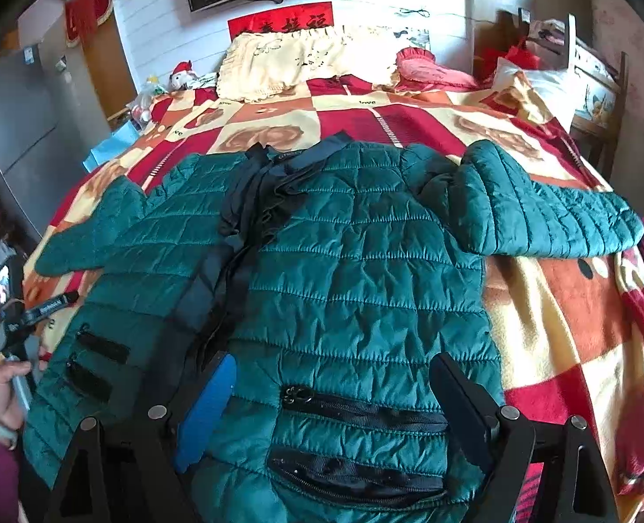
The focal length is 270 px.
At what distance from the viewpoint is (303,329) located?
192 mm

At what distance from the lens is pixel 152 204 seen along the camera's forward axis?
354 mm

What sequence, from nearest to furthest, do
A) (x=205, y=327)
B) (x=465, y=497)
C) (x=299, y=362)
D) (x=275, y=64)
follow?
(x=465, y=497)
(x=299, y=362)
(x=205, y=327)
(x=275, y=64)

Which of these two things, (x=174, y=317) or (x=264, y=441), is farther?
(x=174, y=317)

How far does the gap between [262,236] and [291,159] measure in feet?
0.486

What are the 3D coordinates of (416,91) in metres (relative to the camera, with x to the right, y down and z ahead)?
(0.321, -0.598, 0.772)

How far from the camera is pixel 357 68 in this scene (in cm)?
89.3

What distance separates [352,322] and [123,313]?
23.4 centimetres

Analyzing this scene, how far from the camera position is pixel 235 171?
37.4 centimetres

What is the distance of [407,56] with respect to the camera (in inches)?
35.59

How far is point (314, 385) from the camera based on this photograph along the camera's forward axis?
164 mm

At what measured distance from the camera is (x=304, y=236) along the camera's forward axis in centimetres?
26.5

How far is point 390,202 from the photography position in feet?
0.927

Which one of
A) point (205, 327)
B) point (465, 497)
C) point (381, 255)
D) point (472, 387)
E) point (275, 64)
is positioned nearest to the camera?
point (472, 387)

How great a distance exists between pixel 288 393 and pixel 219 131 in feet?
2.280

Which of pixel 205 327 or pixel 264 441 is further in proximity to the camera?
pixel 205 327

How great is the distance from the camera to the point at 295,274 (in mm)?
229

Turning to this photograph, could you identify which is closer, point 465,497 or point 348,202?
point 465,497

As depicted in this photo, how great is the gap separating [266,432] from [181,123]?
38.51 inches

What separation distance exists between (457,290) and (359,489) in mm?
165

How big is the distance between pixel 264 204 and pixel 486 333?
0.260 metres

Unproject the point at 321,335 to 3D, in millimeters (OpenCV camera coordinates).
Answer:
(-1, 52, 186)

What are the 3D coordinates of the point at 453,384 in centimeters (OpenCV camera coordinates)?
(4.7, 4.3, 8.1)
